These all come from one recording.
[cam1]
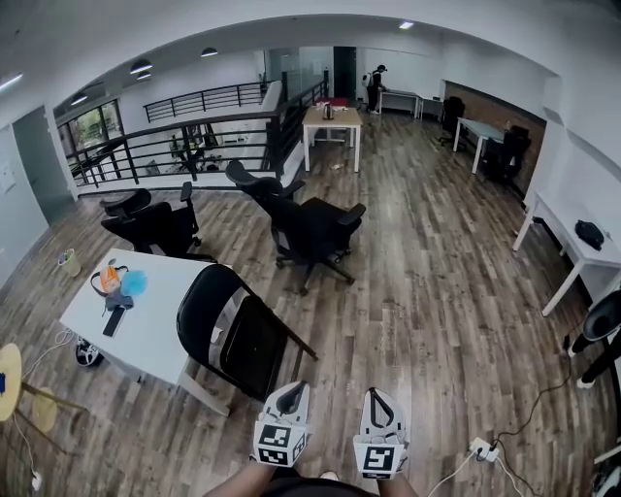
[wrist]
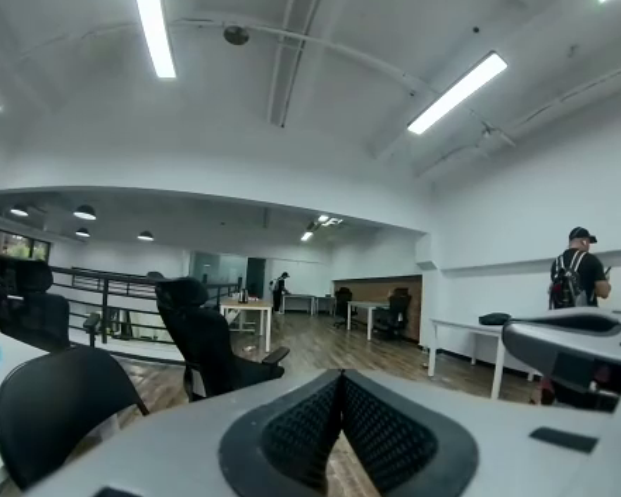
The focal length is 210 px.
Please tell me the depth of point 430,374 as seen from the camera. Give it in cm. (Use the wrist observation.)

225 cm

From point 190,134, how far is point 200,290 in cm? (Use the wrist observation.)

321 cm

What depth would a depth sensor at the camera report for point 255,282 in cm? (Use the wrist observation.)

624 cm

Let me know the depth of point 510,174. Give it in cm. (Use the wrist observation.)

228 cm

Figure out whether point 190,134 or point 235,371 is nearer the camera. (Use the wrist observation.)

point 235,371

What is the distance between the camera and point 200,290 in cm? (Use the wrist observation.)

93 cm

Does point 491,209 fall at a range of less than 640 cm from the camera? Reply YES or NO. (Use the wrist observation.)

YES

